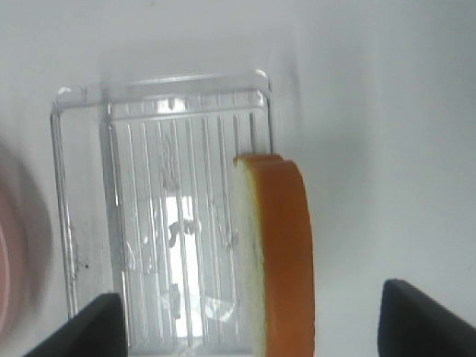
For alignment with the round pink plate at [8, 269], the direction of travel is left.
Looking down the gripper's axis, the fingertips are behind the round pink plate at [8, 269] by 17cm.
